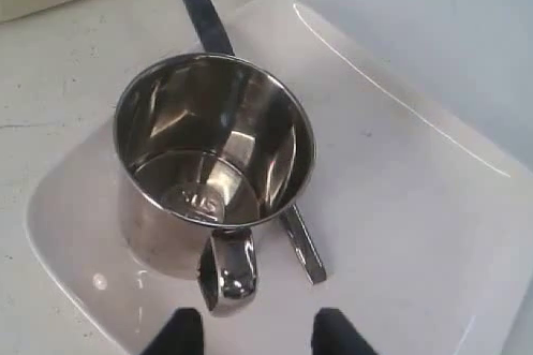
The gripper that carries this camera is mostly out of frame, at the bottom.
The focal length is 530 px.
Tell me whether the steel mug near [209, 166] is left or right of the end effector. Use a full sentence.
The lateral correction needed for the steel mug near [209, 166] is to the left.
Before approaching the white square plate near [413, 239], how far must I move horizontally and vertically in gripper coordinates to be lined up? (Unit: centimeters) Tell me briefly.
The gripper should go 9.2 cm right and 5.4 cm down.
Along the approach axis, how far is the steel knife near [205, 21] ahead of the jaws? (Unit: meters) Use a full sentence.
Counting only the direction the gripper points, the steel knife near [205, 21] is ahead of the jaw tips by 0.246 m.
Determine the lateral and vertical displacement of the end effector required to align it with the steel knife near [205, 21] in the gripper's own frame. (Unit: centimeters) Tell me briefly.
Shift 3.0 cm left and 6.3 cm up.
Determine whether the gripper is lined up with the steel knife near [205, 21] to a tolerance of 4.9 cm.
no
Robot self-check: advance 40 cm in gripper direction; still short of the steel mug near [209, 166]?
no
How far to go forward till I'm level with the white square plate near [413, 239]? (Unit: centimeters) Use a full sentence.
The remaining forward travel before the fingers are even with the white square plate near [413, 239] is 17.9 cm.
